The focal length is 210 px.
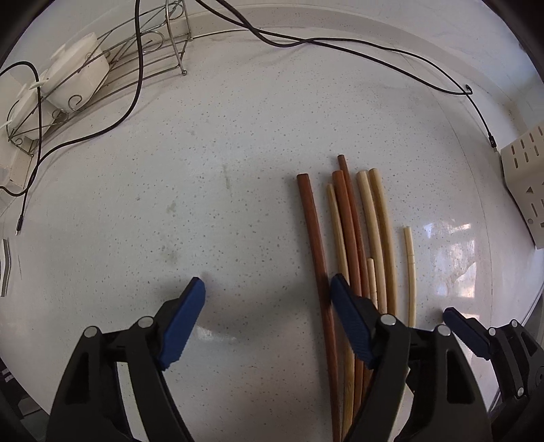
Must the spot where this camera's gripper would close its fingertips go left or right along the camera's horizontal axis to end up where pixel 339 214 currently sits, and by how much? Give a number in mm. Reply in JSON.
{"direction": "right", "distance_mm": 45}

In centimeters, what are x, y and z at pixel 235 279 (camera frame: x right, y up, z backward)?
(-2.0, -3.1, -12.3)

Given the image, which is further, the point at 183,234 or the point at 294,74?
the point at 294,74

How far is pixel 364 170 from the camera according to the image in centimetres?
13.7

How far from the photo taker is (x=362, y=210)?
0.13 metres

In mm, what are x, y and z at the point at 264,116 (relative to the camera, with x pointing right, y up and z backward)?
(-4, 86, -146)

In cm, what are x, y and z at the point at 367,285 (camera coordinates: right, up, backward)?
(6.2, -3.6, -11.8)

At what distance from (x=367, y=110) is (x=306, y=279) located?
0.499 ft

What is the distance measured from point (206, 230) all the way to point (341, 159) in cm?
10.4

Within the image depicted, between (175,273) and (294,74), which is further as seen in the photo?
(294,74)

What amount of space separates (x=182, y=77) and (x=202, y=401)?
286mm

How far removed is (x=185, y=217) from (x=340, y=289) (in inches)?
4.10

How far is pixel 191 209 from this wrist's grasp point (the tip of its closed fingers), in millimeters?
69

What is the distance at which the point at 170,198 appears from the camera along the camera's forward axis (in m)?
0.13

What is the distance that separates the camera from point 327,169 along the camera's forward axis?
5.40 inches

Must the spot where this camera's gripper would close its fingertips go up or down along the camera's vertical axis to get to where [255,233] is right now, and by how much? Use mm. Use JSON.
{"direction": "up", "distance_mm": 31}

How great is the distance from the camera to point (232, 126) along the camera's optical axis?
14.4cm

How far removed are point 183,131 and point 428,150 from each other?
21.8cm

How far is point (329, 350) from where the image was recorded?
11.2 centimetres

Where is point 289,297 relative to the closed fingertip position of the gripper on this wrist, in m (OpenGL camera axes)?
(0.013, -0.007, 0.009)

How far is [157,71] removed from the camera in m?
0.16

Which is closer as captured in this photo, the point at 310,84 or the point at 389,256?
the point at 389,256

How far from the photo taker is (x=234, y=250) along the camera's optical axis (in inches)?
4.99

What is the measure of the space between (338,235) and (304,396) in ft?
0.37

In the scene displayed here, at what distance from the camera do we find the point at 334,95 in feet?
0.50
